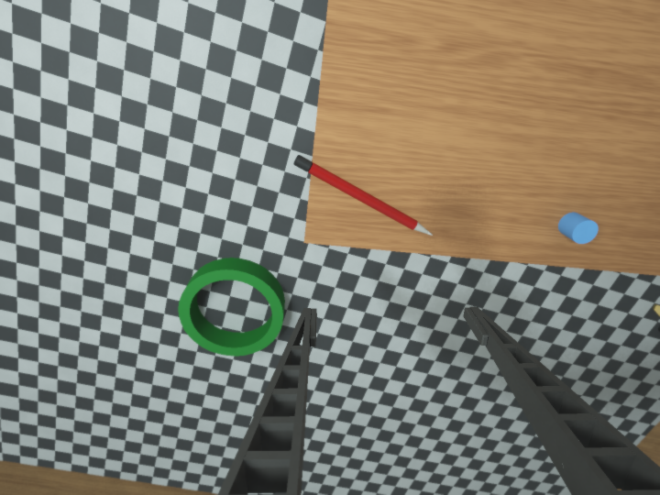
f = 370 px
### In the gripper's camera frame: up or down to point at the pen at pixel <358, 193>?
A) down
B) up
B)

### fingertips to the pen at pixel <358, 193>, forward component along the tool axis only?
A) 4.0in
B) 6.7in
B)

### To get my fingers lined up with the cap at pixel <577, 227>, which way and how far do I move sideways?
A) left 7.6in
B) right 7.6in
B)

